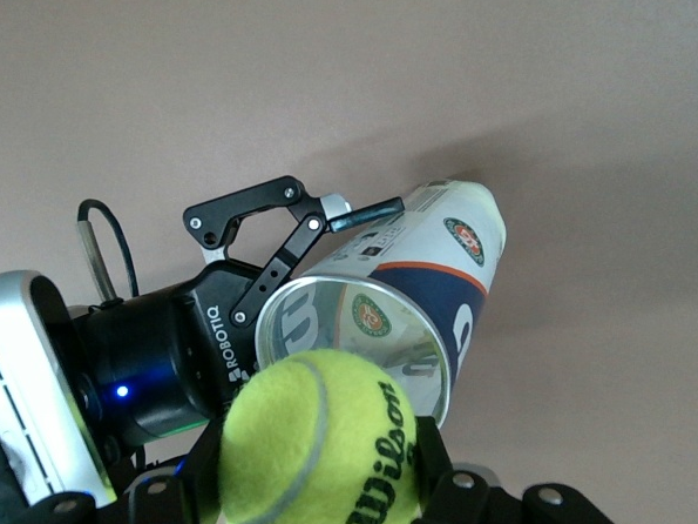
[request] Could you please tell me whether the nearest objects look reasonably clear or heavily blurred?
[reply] The nearest objects look reasonably clear, with readable lettering.
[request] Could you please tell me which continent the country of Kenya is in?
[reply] Kenya is in Africa.
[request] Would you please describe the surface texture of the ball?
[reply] The ball has a fuzzy, felt-like surface with a smooth curved seam.
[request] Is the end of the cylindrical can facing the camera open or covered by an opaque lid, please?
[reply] Open, with the inside visible.
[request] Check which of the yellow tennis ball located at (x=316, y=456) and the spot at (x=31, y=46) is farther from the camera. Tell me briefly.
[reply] I think the spot at (x=31, y=46).
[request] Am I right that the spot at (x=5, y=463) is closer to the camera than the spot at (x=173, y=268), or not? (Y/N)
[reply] Y
